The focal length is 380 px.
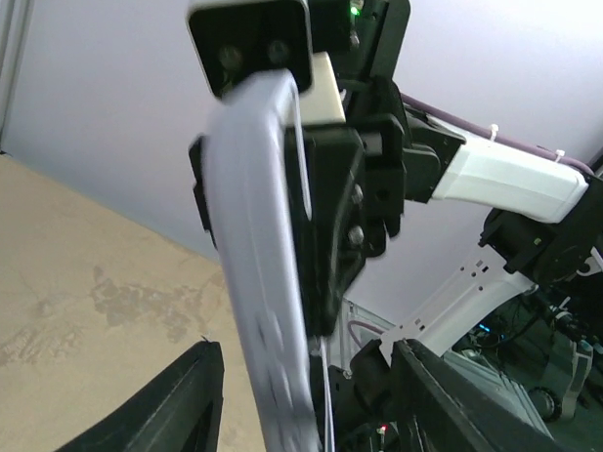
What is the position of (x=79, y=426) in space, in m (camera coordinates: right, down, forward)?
(-0.229, 0.207, 0.389)

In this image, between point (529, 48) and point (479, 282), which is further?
point (529, 48)

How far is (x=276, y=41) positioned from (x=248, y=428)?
48.0cm

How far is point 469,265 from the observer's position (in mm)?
458

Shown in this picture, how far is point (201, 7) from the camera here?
4.97 inches

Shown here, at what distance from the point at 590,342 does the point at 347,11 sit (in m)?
1.790

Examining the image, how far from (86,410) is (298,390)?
434 mm

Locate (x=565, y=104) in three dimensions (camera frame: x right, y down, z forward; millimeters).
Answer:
(460, -211, 659)

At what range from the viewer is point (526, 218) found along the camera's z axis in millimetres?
405

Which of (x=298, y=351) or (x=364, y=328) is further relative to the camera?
(x=364, y=328)

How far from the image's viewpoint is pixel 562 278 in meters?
0.407

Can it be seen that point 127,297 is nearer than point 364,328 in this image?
Yes

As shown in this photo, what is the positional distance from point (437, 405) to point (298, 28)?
0.406 feet

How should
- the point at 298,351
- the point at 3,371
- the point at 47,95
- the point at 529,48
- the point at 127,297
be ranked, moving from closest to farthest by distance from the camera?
the point at 298,351
the point at 3,371
the point at 127,297
the point at 529,48
the point at 47,95

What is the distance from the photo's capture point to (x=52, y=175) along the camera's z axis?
2.481 feet

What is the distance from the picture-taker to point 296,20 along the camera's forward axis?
0.132 m

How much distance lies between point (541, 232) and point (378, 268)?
450 mm

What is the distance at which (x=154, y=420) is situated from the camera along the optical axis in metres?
0.059

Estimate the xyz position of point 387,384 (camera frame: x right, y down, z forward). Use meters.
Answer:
(0.109, 0.202, 0.484)

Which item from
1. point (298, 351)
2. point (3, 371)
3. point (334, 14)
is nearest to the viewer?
point (298, 351)

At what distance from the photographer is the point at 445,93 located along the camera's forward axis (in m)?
0.660

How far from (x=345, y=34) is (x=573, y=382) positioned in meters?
2.022

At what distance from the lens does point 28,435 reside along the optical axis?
0.361 metres
